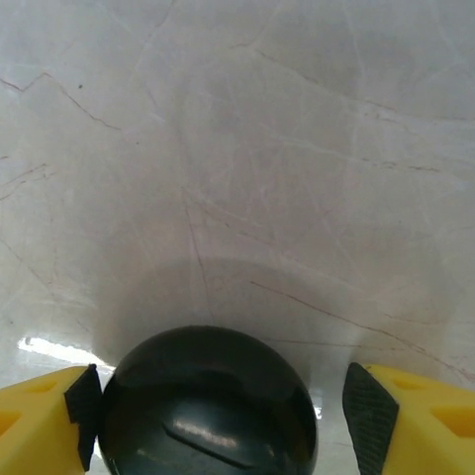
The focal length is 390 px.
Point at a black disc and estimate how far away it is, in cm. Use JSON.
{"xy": [202, 400], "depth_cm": 7.6}
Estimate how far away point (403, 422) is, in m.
0.065
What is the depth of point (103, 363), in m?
0.101
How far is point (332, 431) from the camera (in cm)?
9.7
